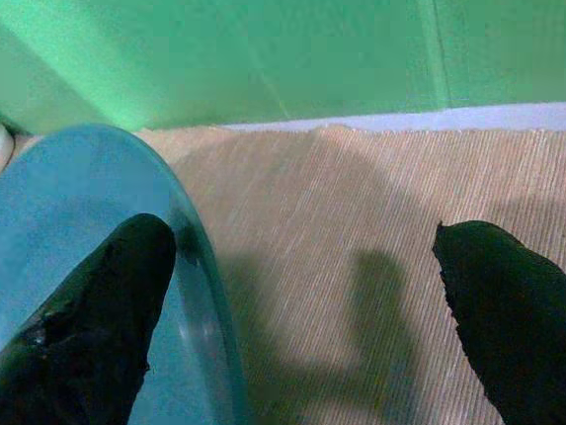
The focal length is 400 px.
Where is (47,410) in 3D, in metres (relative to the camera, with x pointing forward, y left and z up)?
(0.057, 0.033, -0.028)

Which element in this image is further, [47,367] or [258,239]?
[258,239]

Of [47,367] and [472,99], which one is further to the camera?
[472,99]

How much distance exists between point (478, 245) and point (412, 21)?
9.8 cm

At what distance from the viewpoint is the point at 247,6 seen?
0.551ft

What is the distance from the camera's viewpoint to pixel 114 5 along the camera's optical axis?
202 mm

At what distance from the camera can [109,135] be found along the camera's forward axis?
0.140m

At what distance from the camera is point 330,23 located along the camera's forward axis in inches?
6.32

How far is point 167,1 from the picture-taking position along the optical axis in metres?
0.183

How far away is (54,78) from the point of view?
295 millimetres

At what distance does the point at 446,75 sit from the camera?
6.31 inches

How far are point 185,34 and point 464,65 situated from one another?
5.12 inches

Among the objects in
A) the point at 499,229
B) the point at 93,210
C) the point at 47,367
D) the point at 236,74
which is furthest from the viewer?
the point at 236,74

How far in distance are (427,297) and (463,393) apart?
31 millimetres

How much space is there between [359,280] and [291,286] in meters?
0.028

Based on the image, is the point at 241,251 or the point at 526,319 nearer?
the point at 526,319

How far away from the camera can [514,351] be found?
0.236ft

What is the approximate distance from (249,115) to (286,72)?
0.157 feet

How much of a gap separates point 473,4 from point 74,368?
5.98 inches

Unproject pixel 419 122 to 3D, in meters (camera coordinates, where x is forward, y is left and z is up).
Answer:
(0.178, -0.061, 0.040)

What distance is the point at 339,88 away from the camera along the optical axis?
7.42 inches

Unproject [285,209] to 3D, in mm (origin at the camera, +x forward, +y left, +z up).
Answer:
(186, -1, 2)

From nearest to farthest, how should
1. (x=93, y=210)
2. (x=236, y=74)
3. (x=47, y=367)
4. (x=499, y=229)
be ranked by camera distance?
1. (x=47, y=367)
2. (x=499, y=229)
3. (x=93, y=210)
4. (x=236, y=74)
